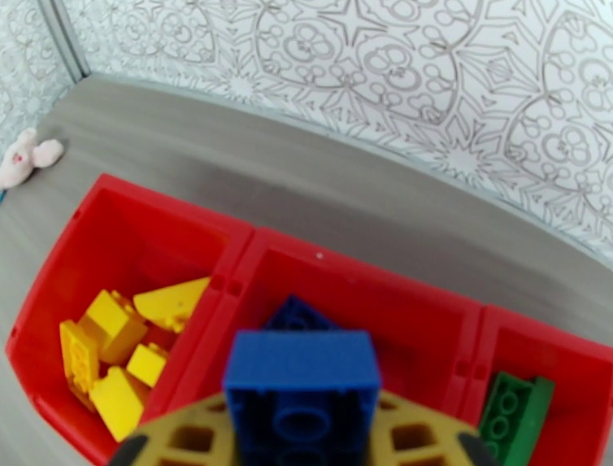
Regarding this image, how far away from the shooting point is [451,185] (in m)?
0.280

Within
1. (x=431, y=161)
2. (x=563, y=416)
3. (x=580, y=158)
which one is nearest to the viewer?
(x=563, y=416)

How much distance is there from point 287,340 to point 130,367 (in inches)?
6.29

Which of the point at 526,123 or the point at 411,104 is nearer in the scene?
the point at 526,123

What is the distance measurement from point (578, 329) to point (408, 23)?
285 mm

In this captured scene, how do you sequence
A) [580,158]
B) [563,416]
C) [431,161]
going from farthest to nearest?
[431,161] > [580,158] > [563,416]

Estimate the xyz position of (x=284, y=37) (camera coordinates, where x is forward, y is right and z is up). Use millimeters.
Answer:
(267, -20, 175)

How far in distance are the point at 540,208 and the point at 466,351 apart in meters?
0.222

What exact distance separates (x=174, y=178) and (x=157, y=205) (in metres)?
0.121

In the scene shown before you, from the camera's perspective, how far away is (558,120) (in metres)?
0.196

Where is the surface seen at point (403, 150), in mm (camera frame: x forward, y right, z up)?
(316, 94, 80)

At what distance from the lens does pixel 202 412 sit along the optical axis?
71 millimetres

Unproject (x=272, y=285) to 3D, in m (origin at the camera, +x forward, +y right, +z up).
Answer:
(0.187, -0.019, -0.029)

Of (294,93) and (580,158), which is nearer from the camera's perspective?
(580,158)

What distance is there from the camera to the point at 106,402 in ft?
0.533

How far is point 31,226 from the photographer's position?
27.0 cm

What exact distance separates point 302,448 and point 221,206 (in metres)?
0.232

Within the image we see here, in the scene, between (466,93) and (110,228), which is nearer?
(110,228)

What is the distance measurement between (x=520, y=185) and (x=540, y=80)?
11.3 centimetres

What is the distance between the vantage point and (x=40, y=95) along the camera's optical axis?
15.41 inches

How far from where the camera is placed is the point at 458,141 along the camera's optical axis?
0.272m

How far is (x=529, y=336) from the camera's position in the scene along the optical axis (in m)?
0.136

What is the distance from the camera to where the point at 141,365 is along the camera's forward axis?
175 millimetres
